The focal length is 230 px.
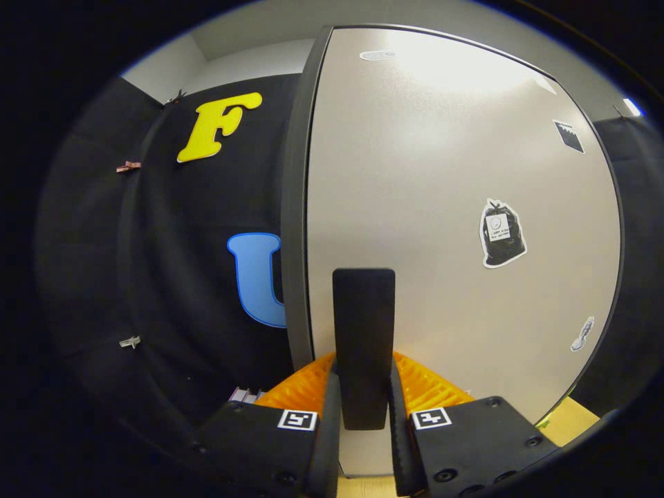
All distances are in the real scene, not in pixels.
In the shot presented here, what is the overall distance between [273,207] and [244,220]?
0.294ft

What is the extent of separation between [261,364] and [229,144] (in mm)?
764

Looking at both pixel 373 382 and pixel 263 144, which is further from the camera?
pixel 263 144

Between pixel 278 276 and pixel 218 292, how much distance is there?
0.632ft

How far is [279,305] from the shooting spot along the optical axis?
22.83 inches

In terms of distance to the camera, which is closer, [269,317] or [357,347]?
[357,347]

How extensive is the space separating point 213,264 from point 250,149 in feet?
1.285

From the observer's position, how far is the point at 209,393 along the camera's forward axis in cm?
57.7

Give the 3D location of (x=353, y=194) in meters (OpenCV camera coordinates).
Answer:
(0.012, -0.039, 0.138)

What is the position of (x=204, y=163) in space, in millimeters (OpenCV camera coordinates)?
(-404, -301, 574)

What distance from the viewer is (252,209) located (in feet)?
1.914

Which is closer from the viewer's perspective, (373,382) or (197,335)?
(373,382)

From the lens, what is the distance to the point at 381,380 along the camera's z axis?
0.102 metres

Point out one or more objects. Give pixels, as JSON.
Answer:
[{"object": "cabinet door", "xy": [456, 180]}]

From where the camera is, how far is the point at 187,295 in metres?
0.574

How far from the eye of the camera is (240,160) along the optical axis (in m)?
0.579

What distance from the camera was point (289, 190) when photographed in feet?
0.453

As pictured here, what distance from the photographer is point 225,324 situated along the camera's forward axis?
58.3 centimetres
